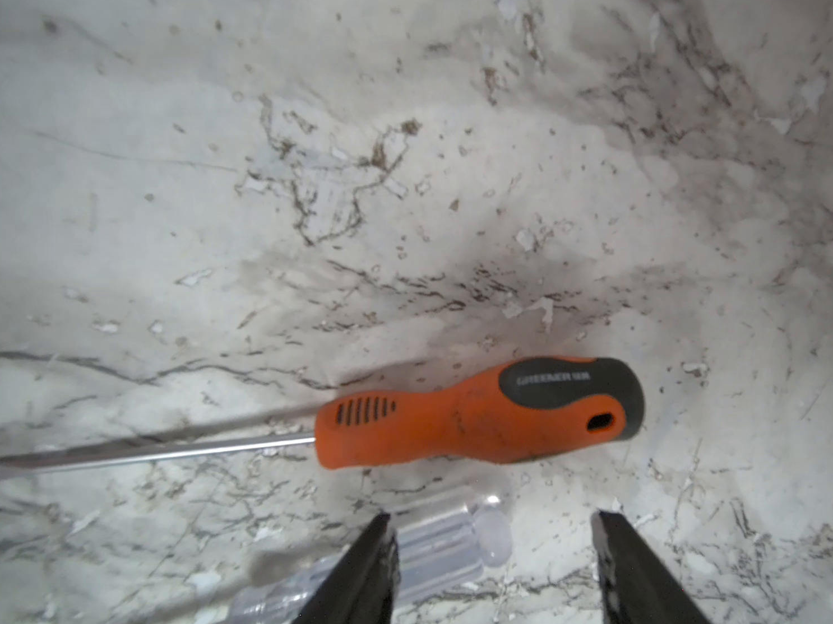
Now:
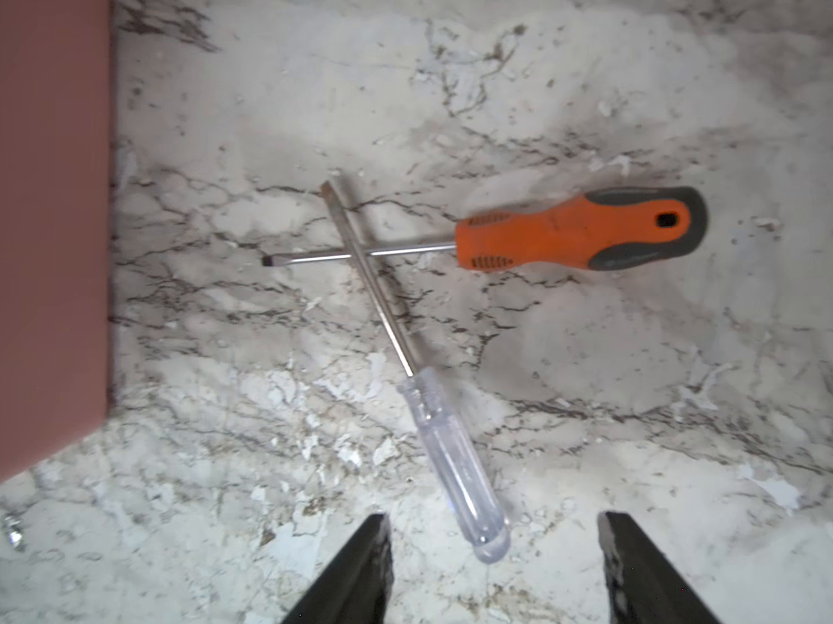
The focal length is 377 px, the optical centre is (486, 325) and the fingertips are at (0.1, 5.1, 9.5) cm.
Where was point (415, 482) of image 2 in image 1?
out of view
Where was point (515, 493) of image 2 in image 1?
out of view
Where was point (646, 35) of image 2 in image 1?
[577, 150]
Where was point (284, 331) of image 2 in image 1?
[32, 567]
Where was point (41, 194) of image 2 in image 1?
out of view
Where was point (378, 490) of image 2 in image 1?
out of view
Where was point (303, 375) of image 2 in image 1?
[76, 622]
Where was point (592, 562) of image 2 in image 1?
out of view
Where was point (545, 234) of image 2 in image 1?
[447, 434]
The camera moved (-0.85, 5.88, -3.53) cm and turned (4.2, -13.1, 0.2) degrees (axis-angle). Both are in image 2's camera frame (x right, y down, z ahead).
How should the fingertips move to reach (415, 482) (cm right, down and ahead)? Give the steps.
Match in image 1: out of view, so can't triangulate
Depth ≈ 15.0 cm
Right of the camera ≈ -2.8 cm
Down from the camera ≈ 5.8 cm
From the fingertips = (right, down, depth) − fingertips = (-2.8, 5.8, 15.0) − (0.1, 5.1, 9.5) = (-2.9, 0.7, 5.5) cm
Would the fingertips close on that exact spot? no
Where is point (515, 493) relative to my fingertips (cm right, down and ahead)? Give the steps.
Match in image 1: out of view, so can't triangulate
Depth ≈ 15.3 cm
Right of the camera ≈ 1.2 cm
Down from the camera ≈ 6.3 cm
From the fingertips = (right, down, depth) − fingertips = (1.2, 6.3, 15.3) − (0.1, 5.1, 9.5) = (1.1, 1.2, 5.8) cm
Would the fingertips close on that exact spot? no
